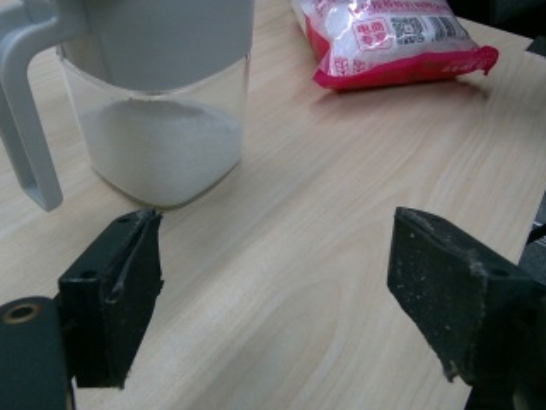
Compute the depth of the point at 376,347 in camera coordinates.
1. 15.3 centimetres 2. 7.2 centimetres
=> 1
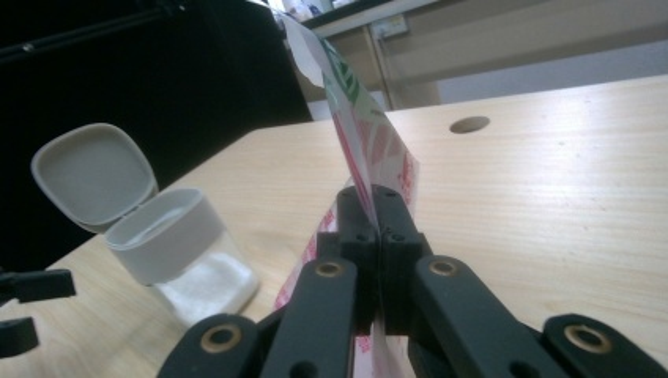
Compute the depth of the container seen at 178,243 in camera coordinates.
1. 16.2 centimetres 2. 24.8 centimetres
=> 2
